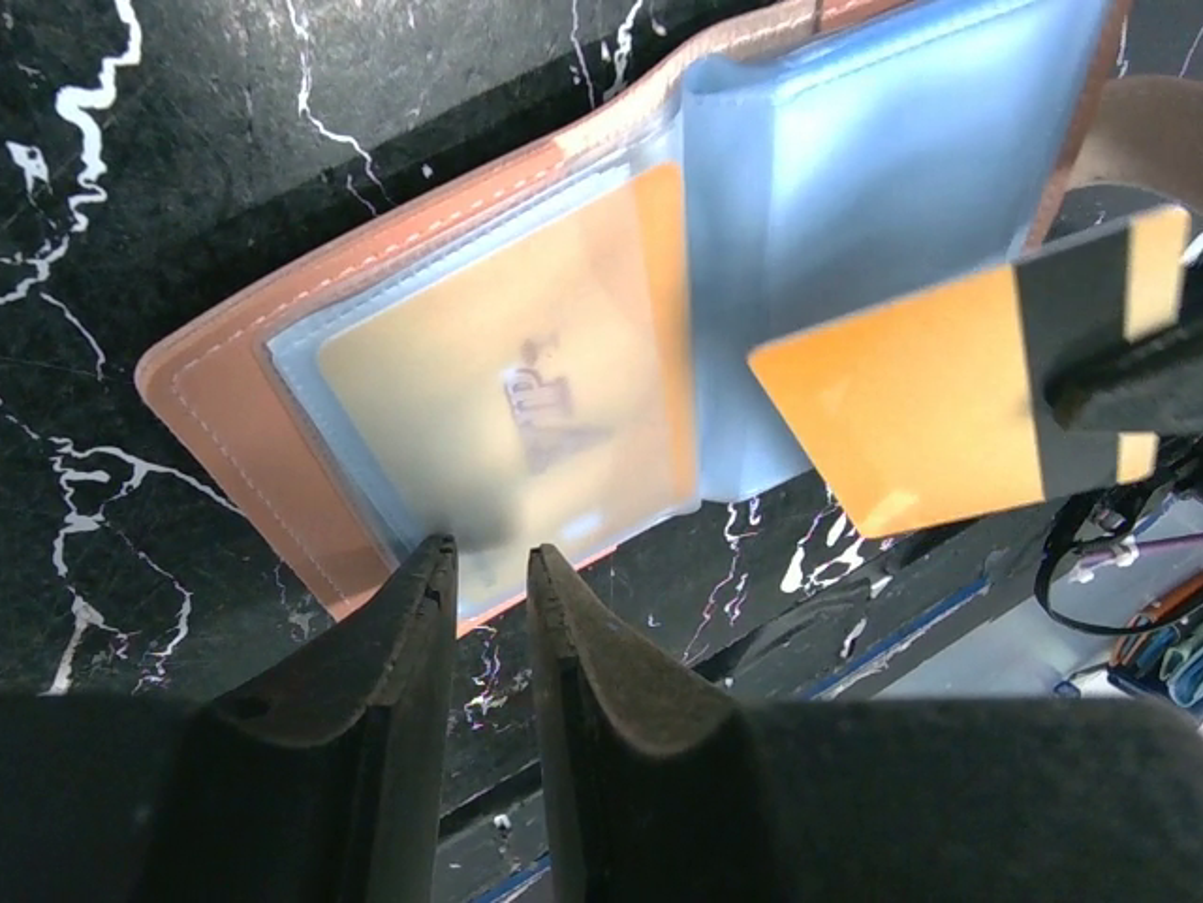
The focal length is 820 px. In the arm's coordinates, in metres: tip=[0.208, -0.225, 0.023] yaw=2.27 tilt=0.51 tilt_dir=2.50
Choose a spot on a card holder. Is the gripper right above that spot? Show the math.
Card holder: pixel (264, 403)
Going straight down, the gripper lands at: (480, 545)
Gap right in the image ≈ -0.031 m
Gap up in the image ≈ 0.044 m
Image right, in the arm's axes = (cos(yaw), sin(yaw)) = (cos(2.27), sin(2.27)) = (-0.644, 0.765)
Image up, in the arm's axes = (-sin(yaw), cos(yaw)) = (-0.765, -0.644)
Move = gap right × image right + gap up × image up = -0.031 × (-0.644, 0.765) + 0.044 × (-0.765, -0.644) = (-0.014, -0.052) m
Goal = tip + move = (0.208, -0.225) + (-0.014, -0.052) = (0.194, -0.277) m
Length of the move = √((-0.014)² + (-0.052)²) = 0.054 m
Lined up (within 0.02 m)? 0.054 ≥ 0.02, so no
